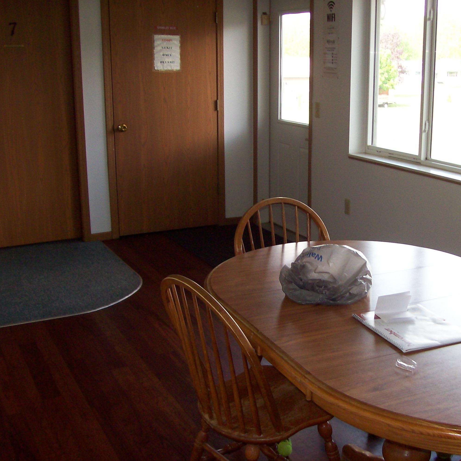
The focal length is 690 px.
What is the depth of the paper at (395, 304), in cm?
207.7
